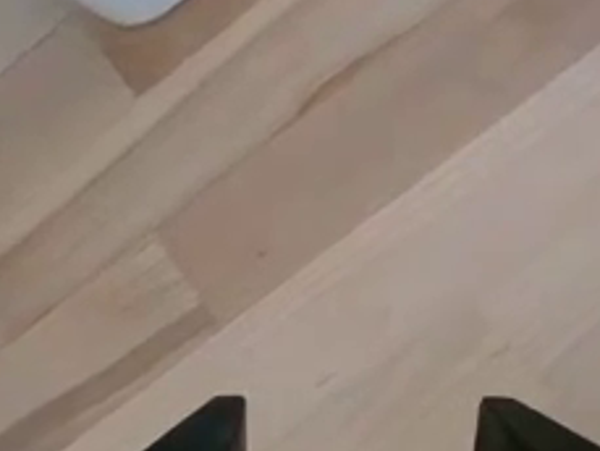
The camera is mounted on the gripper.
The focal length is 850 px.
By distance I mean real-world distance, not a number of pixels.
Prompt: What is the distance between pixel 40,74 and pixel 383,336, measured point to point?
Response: 17.5 centimeters

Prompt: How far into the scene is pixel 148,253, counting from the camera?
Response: 33.1 centimeters

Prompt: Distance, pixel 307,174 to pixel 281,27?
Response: 5.9 centimeters

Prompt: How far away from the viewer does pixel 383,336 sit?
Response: 31.2 centimeters

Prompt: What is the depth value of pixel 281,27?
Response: 33.6 centimeters

